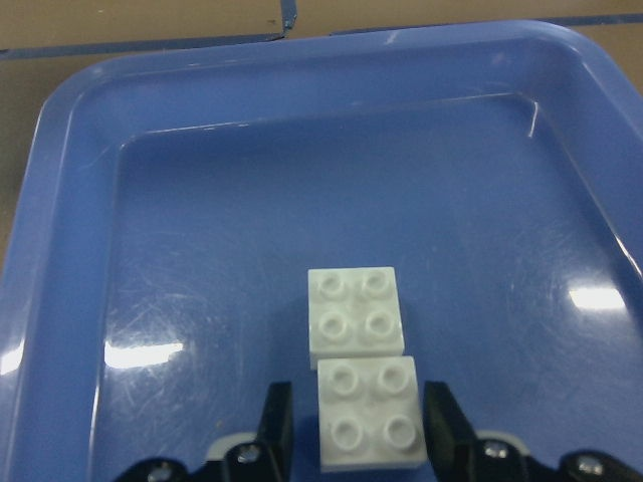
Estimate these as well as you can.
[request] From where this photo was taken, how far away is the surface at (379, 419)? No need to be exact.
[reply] About 143 millimeters
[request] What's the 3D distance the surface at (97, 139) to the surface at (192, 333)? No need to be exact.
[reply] About 110 millimeters
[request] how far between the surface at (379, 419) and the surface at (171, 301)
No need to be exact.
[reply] About 94 millimeters
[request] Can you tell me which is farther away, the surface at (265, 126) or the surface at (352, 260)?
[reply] The surface at (265, 126)
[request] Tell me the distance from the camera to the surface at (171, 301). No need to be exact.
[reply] About 187 millimeters
